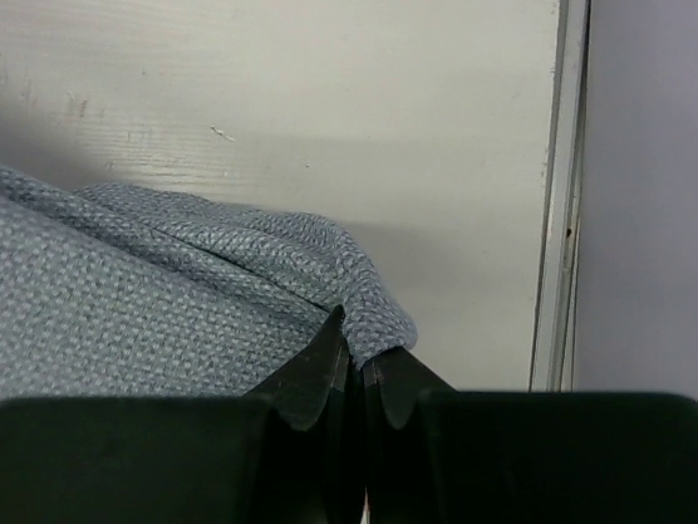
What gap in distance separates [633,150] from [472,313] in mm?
117

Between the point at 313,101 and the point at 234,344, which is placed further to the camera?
the point at 313,101

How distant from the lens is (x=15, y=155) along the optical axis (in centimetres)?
20.7

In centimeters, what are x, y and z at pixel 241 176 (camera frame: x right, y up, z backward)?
(-5.2, 4.1, -23.1)

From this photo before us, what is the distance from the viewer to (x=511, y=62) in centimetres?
25.7

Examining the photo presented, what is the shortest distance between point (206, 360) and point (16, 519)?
153 mm

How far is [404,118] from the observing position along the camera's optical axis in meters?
0.245

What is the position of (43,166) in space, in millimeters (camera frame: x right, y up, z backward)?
(-137, 42, -211)

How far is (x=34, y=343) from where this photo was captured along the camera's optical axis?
0.171 m

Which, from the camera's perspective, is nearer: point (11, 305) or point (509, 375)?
point (11, 305)

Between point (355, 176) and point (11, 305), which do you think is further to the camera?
point (355, 176)

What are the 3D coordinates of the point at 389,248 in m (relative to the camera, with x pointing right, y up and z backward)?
(0.020, 0.007, -0.250)

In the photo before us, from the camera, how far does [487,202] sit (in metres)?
0.259

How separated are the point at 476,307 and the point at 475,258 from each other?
0.027m

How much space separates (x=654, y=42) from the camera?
0.224m

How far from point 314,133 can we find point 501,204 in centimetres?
10.8

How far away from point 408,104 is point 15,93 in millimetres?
181

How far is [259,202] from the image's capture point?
0.233 metres

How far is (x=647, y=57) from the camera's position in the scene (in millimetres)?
228

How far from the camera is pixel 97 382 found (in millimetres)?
174

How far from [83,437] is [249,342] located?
0.489 ft
